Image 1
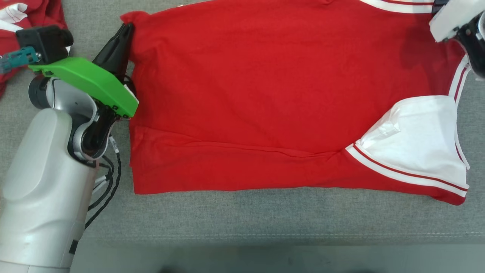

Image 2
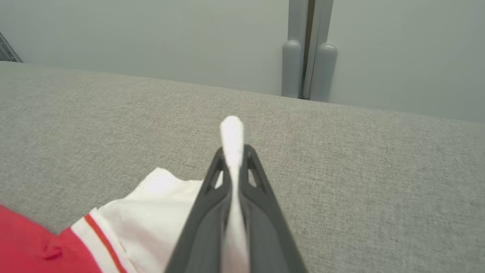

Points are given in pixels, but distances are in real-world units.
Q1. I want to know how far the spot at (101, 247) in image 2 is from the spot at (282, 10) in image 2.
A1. About 518 millimeters.

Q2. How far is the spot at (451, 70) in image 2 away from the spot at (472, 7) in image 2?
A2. About 118 millimeters.

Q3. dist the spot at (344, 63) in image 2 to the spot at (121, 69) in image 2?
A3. About 609 millimeters.

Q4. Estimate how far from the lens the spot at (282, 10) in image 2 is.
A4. About 530 millimeters.

